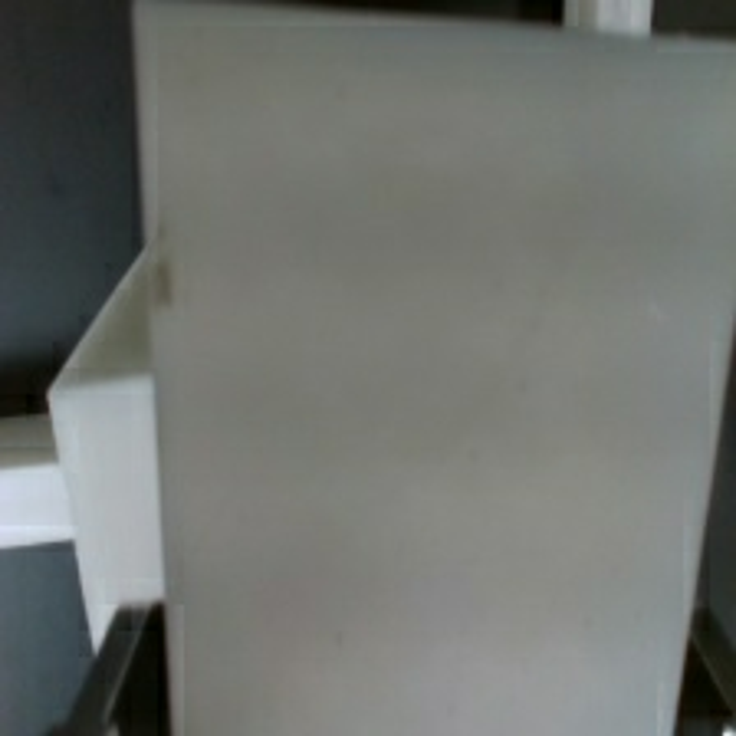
(1) Can you tell how far the spot at <18, 540> is from the camera?
Solution: roughly 9.0 in
(2) If I'm looking through this camera, how far away is the spot at <31, 382>?
Solution: roughly 9.1 in
(3) 18 in: is the spot at <60, 165> farther than that from the camera? Yes or no?
Solution: no
